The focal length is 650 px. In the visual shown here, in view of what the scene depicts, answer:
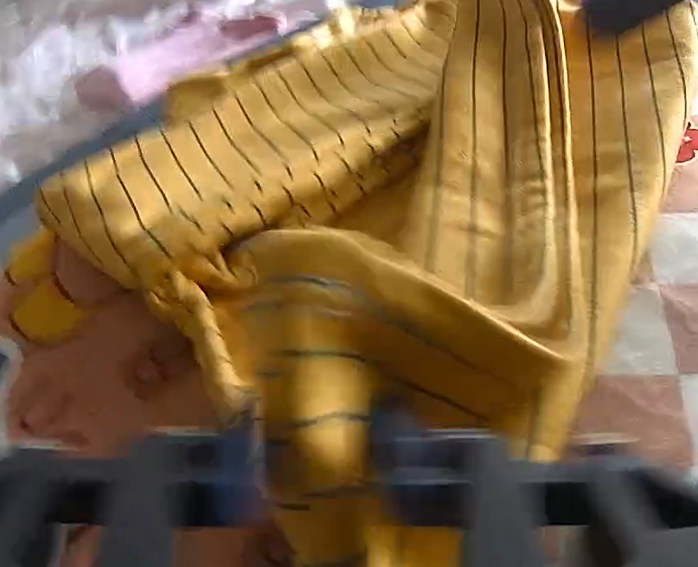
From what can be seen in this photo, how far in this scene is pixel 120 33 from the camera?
95.5 cm

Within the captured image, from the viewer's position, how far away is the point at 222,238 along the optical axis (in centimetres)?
26.4

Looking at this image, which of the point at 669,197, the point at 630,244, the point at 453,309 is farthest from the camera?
the point at 669,197

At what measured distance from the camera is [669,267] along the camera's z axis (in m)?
0.217

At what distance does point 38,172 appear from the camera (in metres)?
0.451

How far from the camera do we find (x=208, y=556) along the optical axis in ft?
0.603

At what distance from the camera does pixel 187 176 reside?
0.301m

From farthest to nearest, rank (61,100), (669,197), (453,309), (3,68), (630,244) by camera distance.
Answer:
(3,68), (61,100), (669,197), (630,244), (453,309)

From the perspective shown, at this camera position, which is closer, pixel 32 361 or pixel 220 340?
pixel 220 340

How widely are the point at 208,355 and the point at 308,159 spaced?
0.350 ft

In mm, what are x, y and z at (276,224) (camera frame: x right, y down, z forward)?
(-31, -25, 273)

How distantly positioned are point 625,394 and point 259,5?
0.755 meters

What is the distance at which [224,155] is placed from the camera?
0.314 m

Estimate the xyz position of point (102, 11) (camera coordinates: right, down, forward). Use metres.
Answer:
(-0.483, -0.533, 1.131)

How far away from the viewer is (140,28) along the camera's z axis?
92.3cm

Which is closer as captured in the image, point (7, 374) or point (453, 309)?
point (453, 309)

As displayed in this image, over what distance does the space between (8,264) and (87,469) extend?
313 millimetres

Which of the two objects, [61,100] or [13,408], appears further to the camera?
[61,100]

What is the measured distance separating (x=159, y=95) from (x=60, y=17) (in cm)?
102.7

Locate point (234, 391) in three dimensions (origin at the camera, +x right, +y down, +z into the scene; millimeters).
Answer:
(-38, 36, 214)

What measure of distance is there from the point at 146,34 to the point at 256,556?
34.38 inches

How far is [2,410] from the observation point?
0.850 feet
